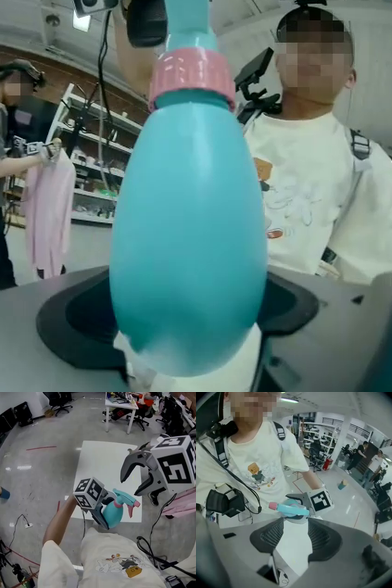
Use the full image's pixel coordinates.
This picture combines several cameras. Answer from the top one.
Which is at less depth: point (89, 219) or point (87, 240)?
Point (87, 240).
Camera-to-point (232, 208) range?
0.06 m.
From where this photo was taken, how far away is point (133, 164)?
0.07 m.
Between point (205, 133) and point (84, 166), what's closest to the camera?
Point (205, 133).
Depth to point (92, 239), please.
1.68 m.
